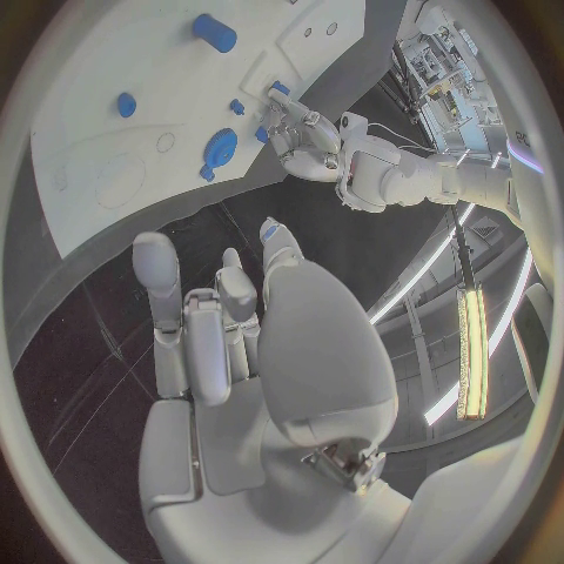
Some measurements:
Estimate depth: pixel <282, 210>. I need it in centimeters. About 96.7 centimeters from the camera.
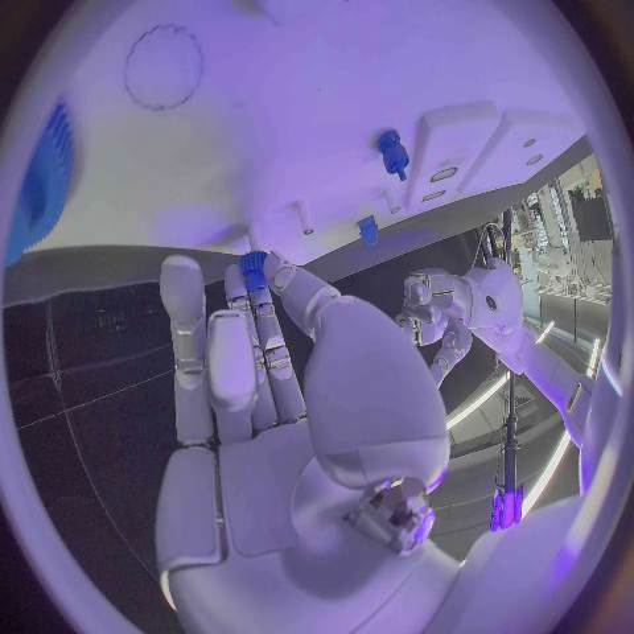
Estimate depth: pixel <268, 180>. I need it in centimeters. About 8.5 centimeters from the camera.
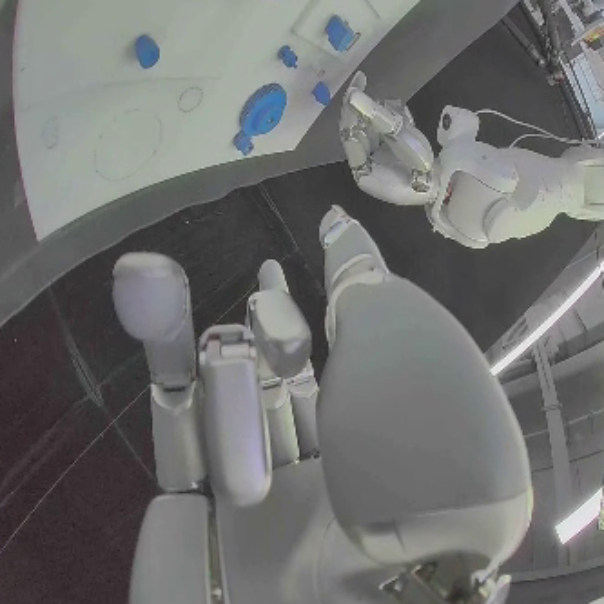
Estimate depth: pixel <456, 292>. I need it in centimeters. About 100.1 centimeters from the camera.
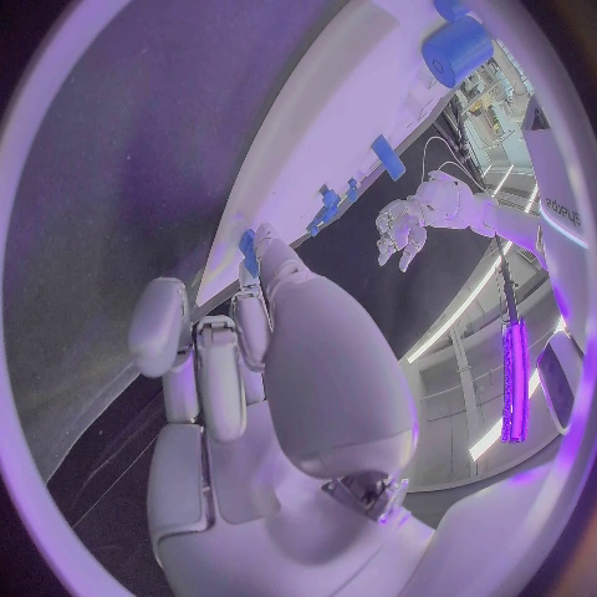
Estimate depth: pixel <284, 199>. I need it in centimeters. About 9.2 centimeters from the camera.
